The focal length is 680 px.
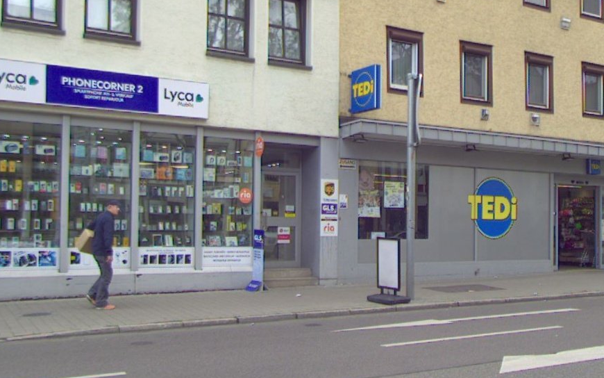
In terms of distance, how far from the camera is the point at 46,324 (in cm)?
964

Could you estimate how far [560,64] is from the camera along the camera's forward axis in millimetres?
18782

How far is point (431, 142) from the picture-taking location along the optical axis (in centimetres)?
1643

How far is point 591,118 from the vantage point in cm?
1929

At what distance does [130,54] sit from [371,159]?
19.6 feet

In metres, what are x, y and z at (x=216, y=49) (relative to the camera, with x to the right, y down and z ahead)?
(-1.72, -2.71, 14.06)

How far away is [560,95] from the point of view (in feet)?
61.4

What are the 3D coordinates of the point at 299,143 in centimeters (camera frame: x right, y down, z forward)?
(-4, -99, 1558)

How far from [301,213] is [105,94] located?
5.03m

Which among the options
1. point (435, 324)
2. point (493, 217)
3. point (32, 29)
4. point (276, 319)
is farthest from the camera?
point (493, 217)

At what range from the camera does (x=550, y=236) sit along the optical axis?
18.8 m

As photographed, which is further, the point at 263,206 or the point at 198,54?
the point at 263,206

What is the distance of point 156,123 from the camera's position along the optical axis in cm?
1347

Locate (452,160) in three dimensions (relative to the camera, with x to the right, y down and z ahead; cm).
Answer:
(372, -68, 1670)

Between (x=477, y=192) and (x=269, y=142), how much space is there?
18.3 ft

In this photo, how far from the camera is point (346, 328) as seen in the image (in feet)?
30.0

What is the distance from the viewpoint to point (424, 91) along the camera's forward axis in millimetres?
16471

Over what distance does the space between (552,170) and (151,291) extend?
11.8 meters

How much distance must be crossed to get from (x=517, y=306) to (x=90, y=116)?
834 cm

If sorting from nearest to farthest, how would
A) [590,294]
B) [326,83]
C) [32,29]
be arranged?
[32,29], [590,294], [326,83]

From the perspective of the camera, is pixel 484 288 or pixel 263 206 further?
pixel 263 206

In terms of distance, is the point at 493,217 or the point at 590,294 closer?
the point at 590,294

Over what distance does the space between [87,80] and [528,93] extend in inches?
457
